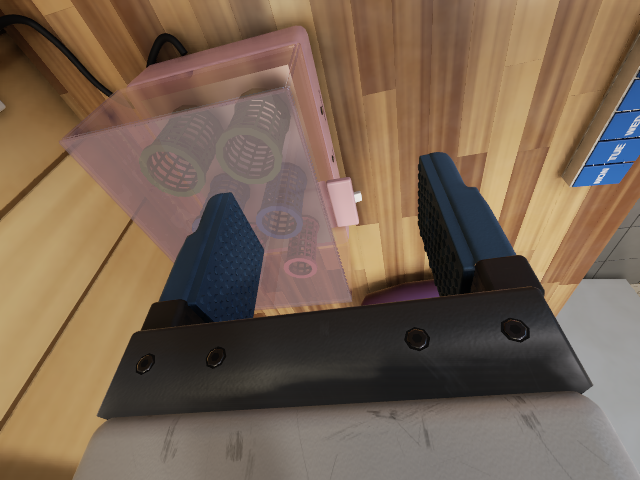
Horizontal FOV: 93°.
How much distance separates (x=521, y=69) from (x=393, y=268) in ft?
0.992

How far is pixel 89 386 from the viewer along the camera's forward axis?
29.3cm

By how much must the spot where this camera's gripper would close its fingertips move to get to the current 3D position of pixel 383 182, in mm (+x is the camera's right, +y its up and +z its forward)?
(72, 56, 234)

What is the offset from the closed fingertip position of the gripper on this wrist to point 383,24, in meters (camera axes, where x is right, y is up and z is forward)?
(0.047, 0.162, 0.117)

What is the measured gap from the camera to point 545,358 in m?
0.053

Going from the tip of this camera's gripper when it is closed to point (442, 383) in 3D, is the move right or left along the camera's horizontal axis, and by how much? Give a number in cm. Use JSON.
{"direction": "right", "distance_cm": 1.7}

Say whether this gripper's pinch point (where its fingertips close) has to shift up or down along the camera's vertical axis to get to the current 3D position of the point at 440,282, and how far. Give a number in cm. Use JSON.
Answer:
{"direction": "down", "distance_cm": 2.8}

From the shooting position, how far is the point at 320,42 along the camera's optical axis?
259 mm

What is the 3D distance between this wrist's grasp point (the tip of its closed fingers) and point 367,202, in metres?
0.267

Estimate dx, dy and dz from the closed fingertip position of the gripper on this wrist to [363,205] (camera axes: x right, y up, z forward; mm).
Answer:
(52, 31, 262)

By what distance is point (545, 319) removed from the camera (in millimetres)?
57

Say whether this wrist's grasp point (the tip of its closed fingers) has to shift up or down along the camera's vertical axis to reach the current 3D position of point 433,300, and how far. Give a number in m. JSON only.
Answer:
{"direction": "down", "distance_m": 0.026}

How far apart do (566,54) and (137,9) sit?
1.173 ft

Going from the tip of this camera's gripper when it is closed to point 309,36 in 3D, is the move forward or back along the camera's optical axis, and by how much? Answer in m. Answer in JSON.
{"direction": "forward", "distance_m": 0.125}

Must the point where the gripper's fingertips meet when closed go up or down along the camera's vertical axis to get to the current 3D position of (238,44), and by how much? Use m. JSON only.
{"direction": "up", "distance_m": 0.144}

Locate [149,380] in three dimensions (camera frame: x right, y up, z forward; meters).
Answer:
(-0.038, -0.031, 0.067)

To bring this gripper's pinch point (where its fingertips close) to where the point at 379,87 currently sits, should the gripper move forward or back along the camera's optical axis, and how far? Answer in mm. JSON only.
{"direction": "forward", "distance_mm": 153}

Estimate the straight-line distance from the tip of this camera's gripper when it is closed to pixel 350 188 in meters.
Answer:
0.115

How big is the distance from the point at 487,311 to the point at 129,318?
0.389 m

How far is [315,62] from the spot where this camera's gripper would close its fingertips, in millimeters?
201
